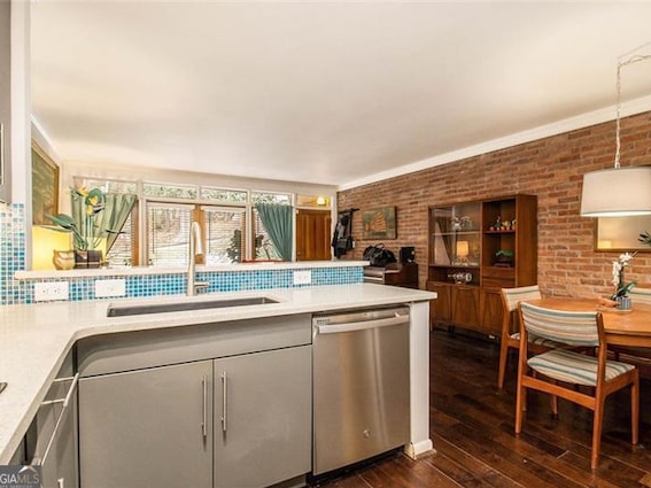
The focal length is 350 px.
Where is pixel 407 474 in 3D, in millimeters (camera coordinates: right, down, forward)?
(441, 1244, 1860)

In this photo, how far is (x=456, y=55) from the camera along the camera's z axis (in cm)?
237

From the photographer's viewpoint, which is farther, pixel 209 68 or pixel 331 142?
pixel 331 142

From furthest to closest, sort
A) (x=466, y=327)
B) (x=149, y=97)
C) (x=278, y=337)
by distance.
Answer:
(x=466, y=327) > (x=149, y=97) > (x=278, y=337)

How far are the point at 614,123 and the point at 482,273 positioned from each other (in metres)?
1.96

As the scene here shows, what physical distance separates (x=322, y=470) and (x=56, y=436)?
1182 mm

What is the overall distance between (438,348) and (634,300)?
1.92 m

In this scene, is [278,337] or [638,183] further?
[638,183]

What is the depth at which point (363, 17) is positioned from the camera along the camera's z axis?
6.57 feet

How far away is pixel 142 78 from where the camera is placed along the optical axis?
279 cm

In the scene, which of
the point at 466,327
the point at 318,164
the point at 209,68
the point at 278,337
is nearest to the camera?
the point at 278,337

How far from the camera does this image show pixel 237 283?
2192 mm

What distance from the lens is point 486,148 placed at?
439 cm

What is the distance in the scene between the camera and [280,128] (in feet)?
12.8

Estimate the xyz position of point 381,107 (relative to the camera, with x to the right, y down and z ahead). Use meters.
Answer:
(0.54, -1.29, 3.29)

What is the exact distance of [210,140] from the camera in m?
4.41

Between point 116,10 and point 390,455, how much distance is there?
299 centimetres

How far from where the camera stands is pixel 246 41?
2.27 m

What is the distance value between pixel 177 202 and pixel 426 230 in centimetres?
428

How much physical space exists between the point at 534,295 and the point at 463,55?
2.15 metres

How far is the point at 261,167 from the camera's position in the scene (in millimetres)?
5864

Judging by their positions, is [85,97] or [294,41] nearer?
[294,41]

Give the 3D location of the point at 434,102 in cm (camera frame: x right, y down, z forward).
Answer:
(100, -129, 315)
